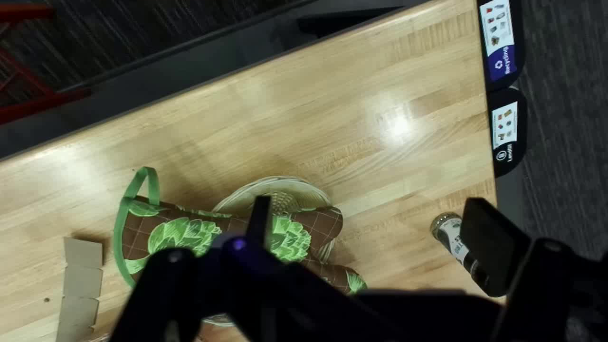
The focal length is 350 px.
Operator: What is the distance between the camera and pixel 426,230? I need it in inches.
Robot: 20.7 inches
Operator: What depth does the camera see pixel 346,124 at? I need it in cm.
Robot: 44.5 centimetres
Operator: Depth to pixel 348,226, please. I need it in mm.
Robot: 501 millimetres
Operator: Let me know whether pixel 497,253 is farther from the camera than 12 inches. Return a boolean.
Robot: false
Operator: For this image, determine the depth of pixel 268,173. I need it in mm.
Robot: 451 millimetres
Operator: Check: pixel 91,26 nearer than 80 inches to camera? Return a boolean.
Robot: true
